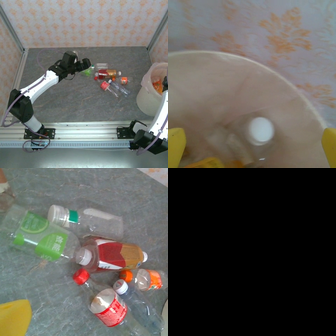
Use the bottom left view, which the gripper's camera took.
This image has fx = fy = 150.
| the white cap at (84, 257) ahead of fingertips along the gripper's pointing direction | 18.6 centimeters |
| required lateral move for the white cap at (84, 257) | Left |
